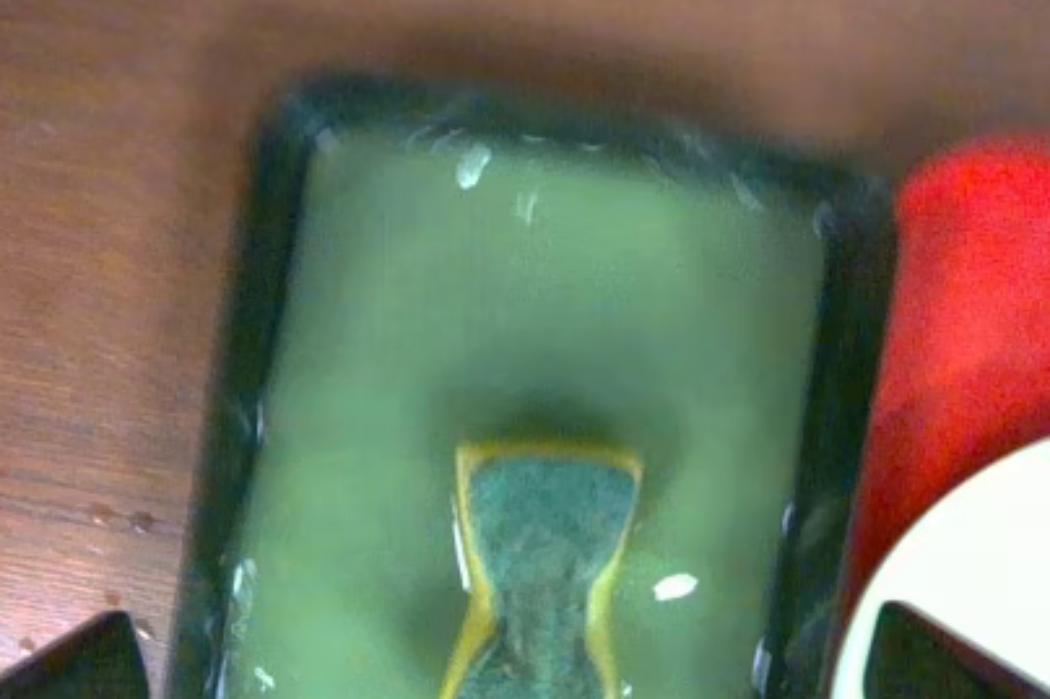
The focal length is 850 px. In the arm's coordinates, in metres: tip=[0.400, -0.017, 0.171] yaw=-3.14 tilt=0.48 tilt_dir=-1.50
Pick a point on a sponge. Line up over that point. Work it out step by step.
Sponge: at (547, 495)
Spot straight below the gripper: (532, 481)
Gap right in the image ≈ 0.004 m
Gap up in the image ≈ -0.004 m
Image right, in the arm's axes = (cos(yaw), sin(yaw)) = (cos(-3.14), sin(-3.14)) = (-1.000, -0.002)
Image up, in the arm's axes = (-sin(yaw), cos(yaw)) = (0.002, -1.000)
Move = gap right · image right + gap up · image up = 0.004 · (-1.000, -0.002) + (-0.004) · (0.002, -1.000) = (-0.004, 0.004) m
Target = tip + move = (0.400, -0.017) + (-0.004, 0.004) = (0.396, -0.013) m
Length of the move = √((-0.004)² + 0.004²) = 0.006 m
Lined up before the move (within 0.02 m)? 0.006 < 0.02, so yes
